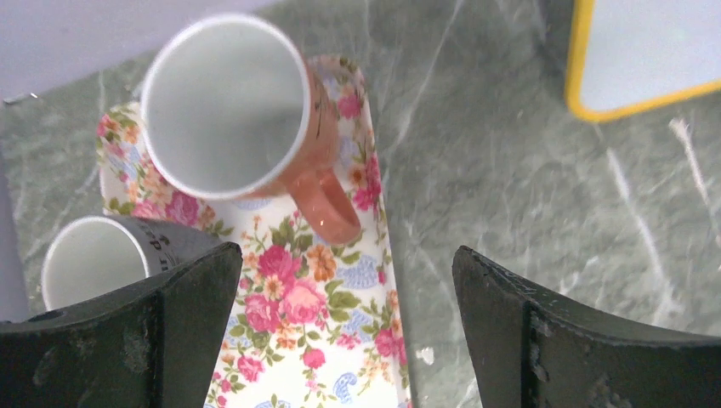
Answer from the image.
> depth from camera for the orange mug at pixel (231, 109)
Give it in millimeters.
about 202 millimeters
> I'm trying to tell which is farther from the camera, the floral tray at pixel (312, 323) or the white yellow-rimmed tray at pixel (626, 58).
the floral tray
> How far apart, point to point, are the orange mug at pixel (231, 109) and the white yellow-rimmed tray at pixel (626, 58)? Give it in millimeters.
about 201 millimeters
